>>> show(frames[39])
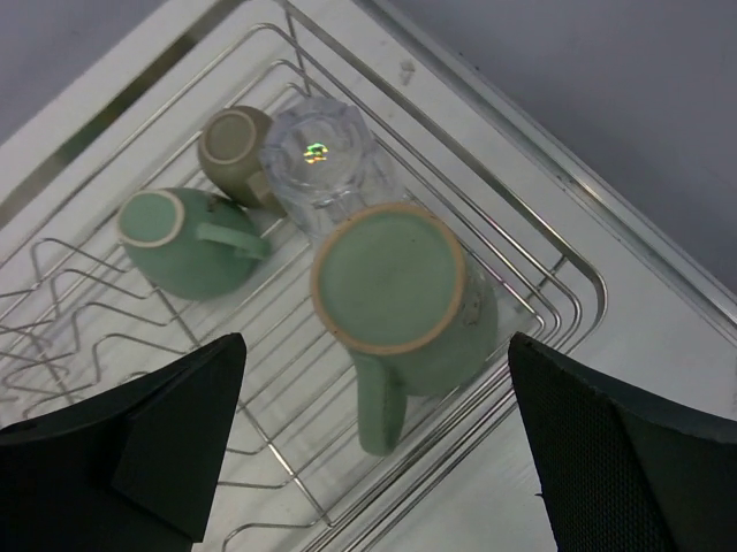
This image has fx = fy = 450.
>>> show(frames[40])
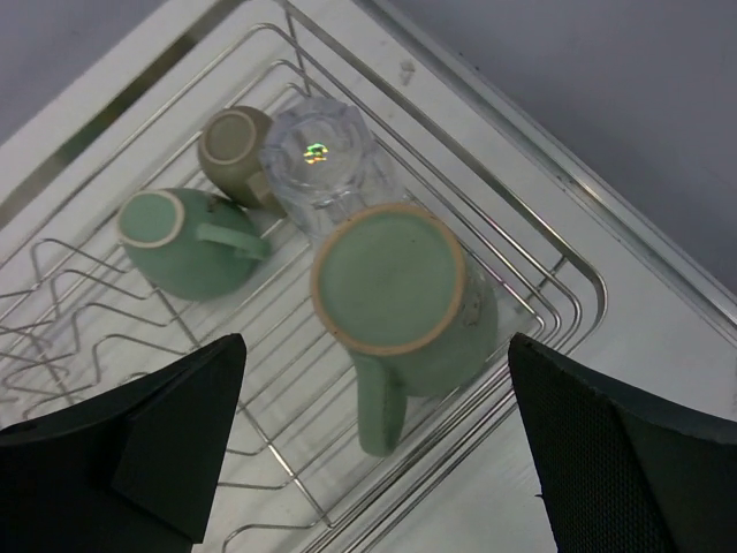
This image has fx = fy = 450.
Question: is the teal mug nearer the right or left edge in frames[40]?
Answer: Left.

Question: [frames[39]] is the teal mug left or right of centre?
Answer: Left.

